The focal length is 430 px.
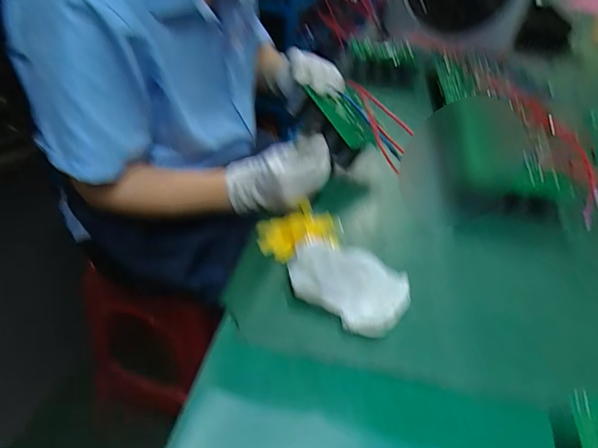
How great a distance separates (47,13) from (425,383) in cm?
54.3

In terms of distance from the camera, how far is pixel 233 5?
60.8 centimetres

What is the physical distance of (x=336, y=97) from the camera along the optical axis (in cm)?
65.0

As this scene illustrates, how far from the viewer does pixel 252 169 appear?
1.911ft

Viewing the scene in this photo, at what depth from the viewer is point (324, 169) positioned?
1.831 feet

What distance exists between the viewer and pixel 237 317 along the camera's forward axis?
17.56 inches

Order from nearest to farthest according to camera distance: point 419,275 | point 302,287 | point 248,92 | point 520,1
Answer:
1. point 302,287
2. point 419,275
3. point 248,92
4. point 520,1

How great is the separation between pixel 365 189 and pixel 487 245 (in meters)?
0.187

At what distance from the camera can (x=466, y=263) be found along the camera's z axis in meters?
0.536

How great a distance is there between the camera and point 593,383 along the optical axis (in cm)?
42.7

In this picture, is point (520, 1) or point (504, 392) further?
point (520, 1)

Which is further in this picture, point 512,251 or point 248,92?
point 248,92

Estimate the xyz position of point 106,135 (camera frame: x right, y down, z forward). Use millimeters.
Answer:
(-232, -107, 514)

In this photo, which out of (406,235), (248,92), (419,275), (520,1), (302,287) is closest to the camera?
(302,287)

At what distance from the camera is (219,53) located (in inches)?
26.96

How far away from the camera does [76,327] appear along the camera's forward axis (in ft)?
4.628

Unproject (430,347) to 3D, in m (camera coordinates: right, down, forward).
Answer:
(0.137, 0.129, 0.441)

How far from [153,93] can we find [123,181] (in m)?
0.117

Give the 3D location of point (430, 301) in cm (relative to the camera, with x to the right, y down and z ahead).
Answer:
(15.1, 8.9, 49.0)

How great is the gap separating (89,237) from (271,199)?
1.133 ft

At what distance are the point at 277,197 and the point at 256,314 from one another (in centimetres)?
18.3

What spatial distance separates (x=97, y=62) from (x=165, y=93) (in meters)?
0.101
